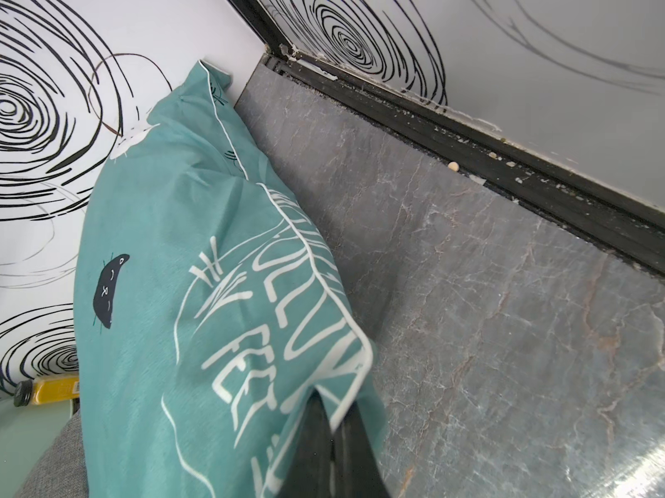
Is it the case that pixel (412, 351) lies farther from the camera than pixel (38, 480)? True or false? False.
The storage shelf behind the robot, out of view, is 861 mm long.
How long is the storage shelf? 861 mm
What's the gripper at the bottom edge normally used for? Grasping and moving objects
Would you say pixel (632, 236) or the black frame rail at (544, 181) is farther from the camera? The black frame rail at (544, 181).
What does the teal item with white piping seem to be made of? It looks like thin woven fabric.
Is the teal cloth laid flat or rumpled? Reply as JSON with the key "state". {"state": "rumpled"}
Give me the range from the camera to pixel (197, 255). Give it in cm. 22.1 cm.
